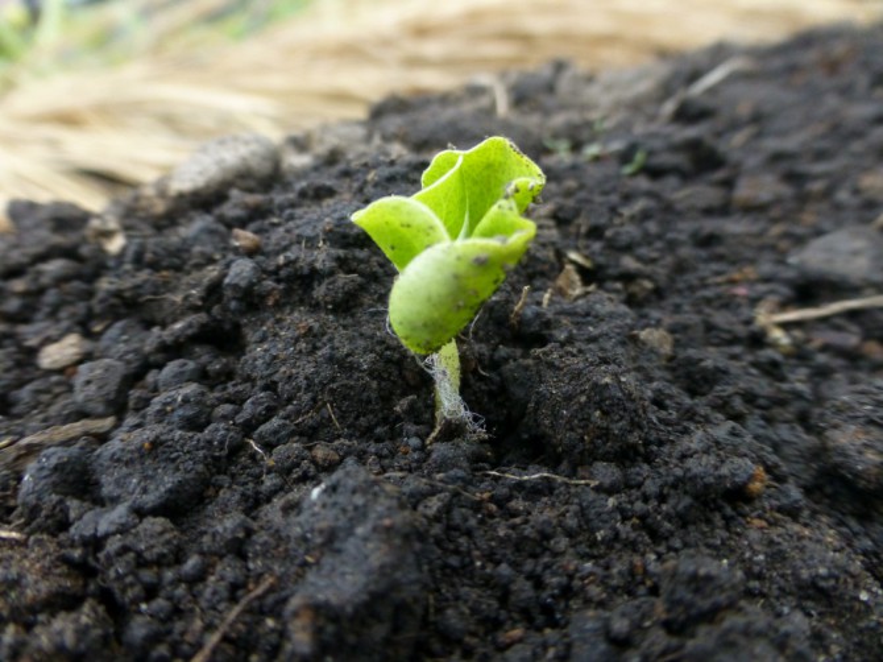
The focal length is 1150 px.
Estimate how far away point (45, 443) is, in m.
0.19
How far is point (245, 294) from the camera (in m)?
0.20
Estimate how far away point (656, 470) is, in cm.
18.2
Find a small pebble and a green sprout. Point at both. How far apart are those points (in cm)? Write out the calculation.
Small pebble: at (63, 352), depth ≈ 20.5 cm
Green sprout: at (452, 251), depth ≈ 15.6 cm
Difference in the image plane ≈ 7.1 cm
Depth difference = 20.5 - 15.6 = 4.9 cm
Distance = sqrt(difference in the image plane^2 + depth difference^2) = sqrt(7.1^2 + 4.9^2) = 8.6 cm
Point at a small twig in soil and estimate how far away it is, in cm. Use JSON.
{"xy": [541, 478], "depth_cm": 18.0}
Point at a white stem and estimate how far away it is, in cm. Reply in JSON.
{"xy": [447, 384], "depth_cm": 18.3}
